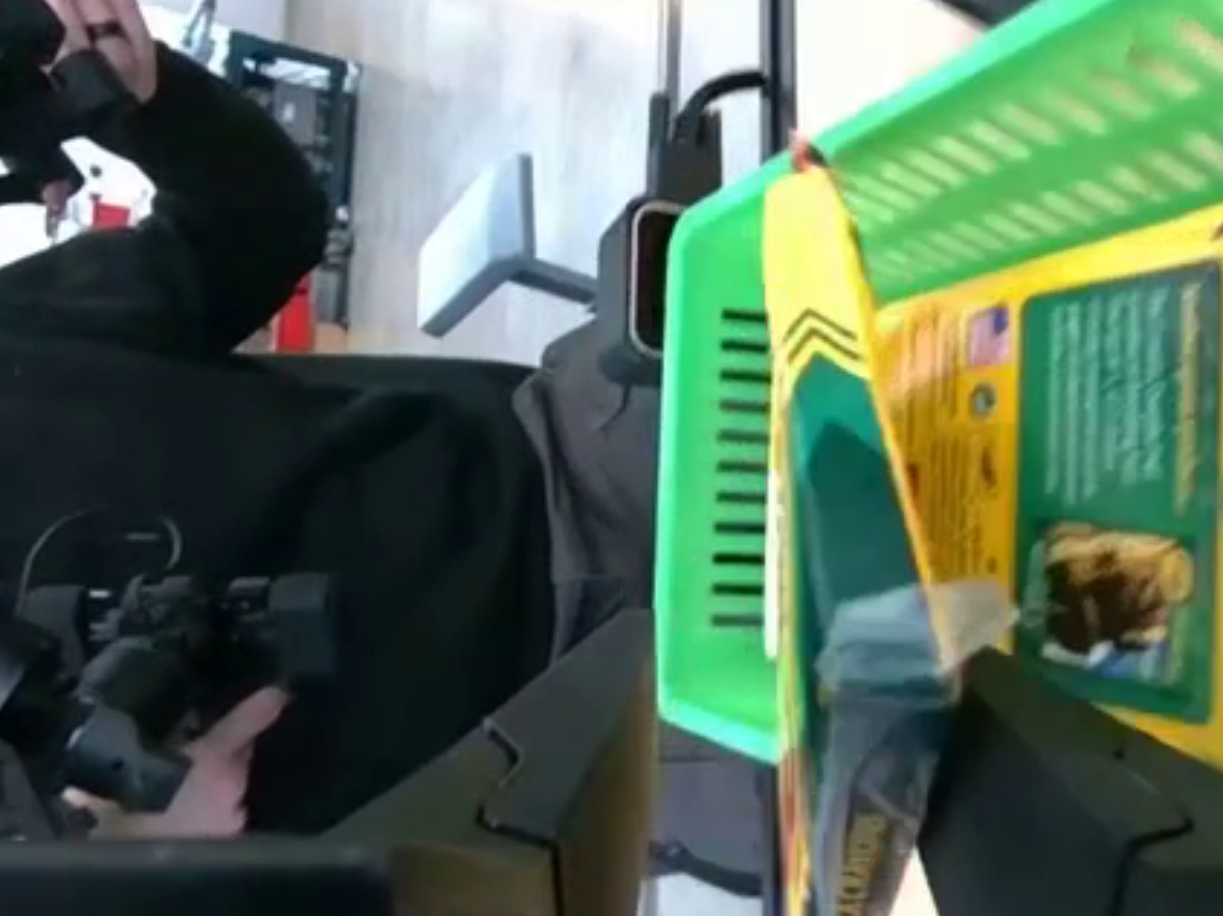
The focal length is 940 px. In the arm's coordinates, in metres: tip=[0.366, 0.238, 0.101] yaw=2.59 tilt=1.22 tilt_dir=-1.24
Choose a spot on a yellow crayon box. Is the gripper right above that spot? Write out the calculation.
Yellow crayon box: pixel (862, 682)
Going straight down, the gripper lands at: (1105, 662)
Gap right in the image ≈ 0.031 m, ignoring height (the point only appears left of the landing spot because of the viewpoint)
Gap up in the image ≈ -0.007 m
Image right, in the arm's axes = (cos(yaw), sin(yaw)) = (cos(2.59), sin(2.59)) = (-0.852, 0.524)
Image up, in the arm's axes = (-sin(yaw), cos(yaw)) = (-0.524, -0.852)
Move = gap right · image right + gap up · image up = 0.031 · (-0.852, 0.524) + (-0.007) · (-0.524, -0.852) = (-0.023, 0.022) m
New position = tip + move = (0.366, 0.238) + (-0.023, 0.022) = (0.343, 0.260) m
Distance to move = √((-0.023)² + 0.022²) = 0.032 m
Lined up (within 0.02 m)? 0.032 ≥ 0.02, so no
